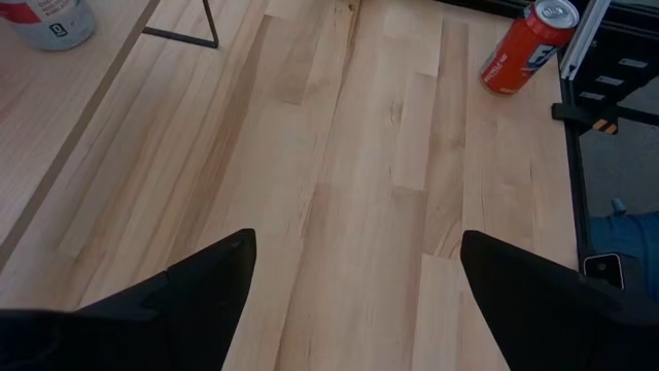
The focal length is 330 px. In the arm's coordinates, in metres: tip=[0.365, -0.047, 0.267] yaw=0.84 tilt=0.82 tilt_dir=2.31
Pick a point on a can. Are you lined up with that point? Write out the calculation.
Can: pixel (541, 31)
Where the gripper would land if it went straight down: (313, 323)
Gap right in the image ≈ 0.255 m
Gap up in the image ≈ 0.313 m
Image right, in the arm's axes = (cos(yaw), sin(yaw)) = (cos(0.84), sin(0.84)) = (0.667, 0.745)
Image up, in the arm's axes = (-sin(yaw), cos(yaw)) = (-0.745, 0.667)
Move = gap right × image right + gap up × image up = 0.255 × (0.667, 0.745) + 0.313 × (-0.745, 0.667) = (-0.063, 0.399) m
Target = tip + move = (0.365, -0.047) + (-0.063, 0.399) = (0.302, 0.352) m
Distance to move = √((-0.063)² + 0.399²) = 0.404 m
Lined up (within 0.02 m)? 0.404 ≥ 0.02, so no
